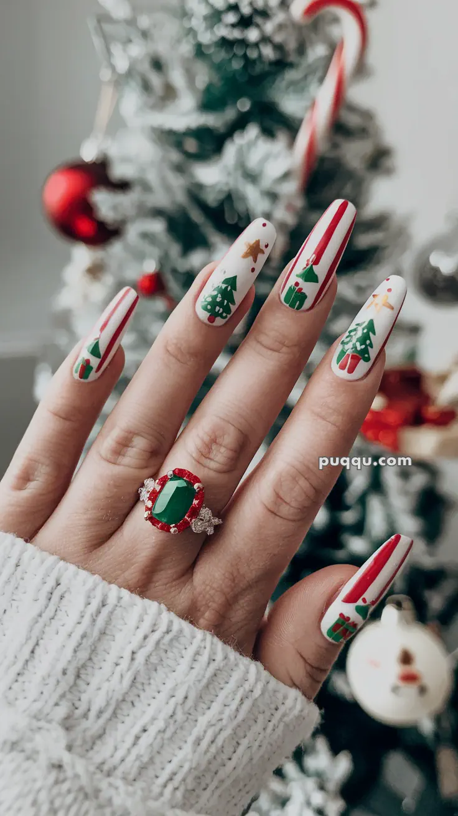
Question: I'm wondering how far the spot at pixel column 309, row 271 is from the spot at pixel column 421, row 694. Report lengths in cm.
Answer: around 12.2 cm

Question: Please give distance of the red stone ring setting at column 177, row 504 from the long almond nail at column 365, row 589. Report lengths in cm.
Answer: around 4.6 cm

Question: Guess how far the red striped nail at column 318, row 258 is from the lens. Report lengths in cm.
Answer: around 16.5 cm

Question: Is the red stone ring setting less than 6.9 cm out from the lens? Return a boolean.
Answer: false

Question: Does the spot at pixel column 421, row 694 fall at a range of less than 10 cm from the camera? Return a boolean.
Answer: false

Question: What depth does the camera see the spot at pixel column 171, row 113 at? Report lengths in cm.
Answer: around 23.2 cm

